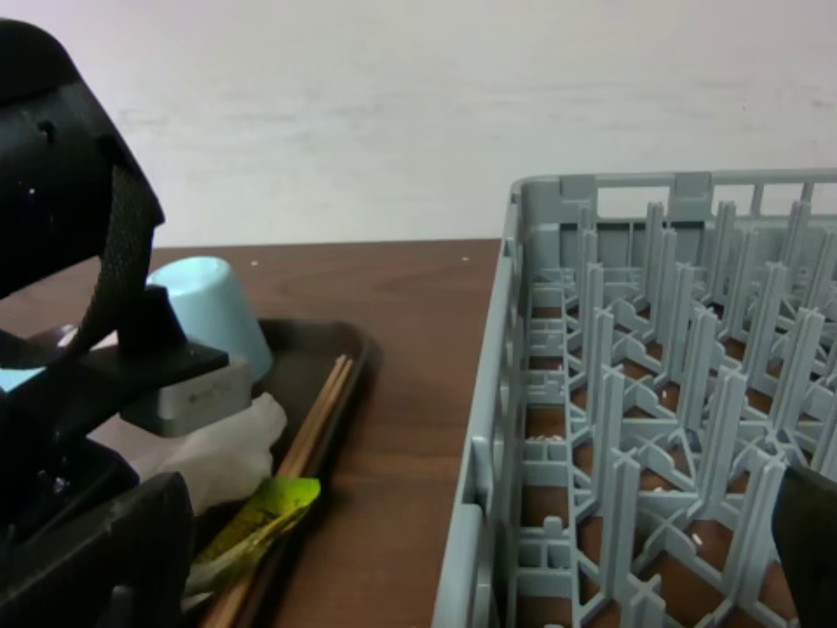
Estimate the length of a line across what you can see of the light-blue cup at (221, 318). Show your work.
Real size ≈ 9.9 cm
Edge pixels: (179, 260), (263, 375)
Size in pixels = sqrt((263 - 179)^2 + (375 - 260)^2) = 142 px
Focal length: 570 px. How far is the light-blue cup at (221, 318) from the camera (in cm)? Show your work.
Depth = focal length * real size / size in pixels = 570 * 9.9 / 142 = 39.7 cm
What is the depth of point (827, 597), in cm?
8.2
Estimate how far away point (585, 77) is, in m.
0.532
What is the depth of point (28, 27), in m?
0.150
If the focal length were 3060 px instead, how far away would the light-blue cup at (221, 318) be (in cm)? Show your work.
Depth = focal length * real size / size in pixels = 3060 * 9.9 / 142 = 213.3 cm
